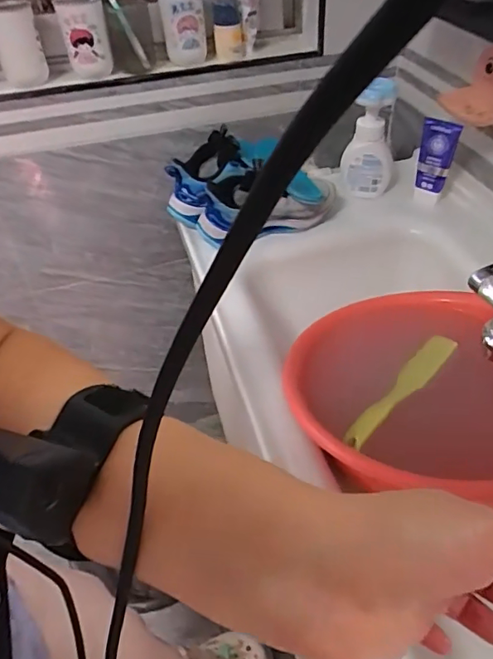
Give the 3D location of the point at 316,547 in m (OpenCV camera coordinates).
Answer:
(0.025, 0.076, 0.182)

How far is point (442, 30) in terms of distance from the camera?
0.86 m

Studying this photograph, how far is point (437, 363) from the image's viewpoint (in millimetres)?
645

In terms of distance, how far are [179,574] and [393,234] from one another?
0.74m

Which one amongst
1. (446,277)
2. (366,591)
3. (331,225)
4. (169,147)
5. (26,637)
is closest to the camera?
(366,591)

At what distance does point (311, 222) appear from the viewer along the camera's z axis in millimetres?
814

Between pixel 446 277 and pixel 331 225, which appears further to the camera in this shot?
pixel 331 225

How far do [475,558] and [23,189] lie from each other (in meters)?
0.99

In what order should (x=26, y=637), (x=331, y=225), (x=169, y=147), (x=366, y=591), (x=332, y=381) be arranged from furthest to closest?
(x=169, y=147) → (x=331, y=225) → (x=332, y=381) → (x=26, y=637) → (x=366, y=591)

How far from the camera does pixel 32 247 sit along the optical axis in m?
1.05

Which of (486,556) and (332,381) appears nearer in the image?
(486,556)

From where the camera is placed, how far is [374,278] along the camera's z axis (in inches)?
31.57

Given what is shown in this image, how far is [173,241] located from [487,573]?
3.333 feet

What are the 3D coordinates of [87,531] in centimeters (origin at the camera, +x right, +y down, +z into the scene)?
(-6.7, 8.5, 22.5)

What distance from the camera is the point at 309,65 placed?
3.240 feet

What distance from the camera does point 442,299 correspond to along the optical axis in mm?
735

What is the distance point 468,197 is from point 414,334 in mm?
331

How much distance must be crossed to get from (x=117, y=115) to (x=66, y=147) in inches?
4.29

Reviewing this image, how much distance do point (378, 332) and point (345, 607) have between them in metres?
0.53

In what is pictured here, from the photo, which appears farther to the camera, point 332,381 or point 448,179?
point 448,179

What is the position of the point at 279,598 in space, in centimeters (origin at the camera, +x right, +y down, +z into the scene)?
(1.2, 9.3, 18.2)

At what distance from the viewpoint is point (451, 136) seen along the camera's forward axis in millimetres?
785

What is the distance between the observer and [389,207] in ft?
2.91
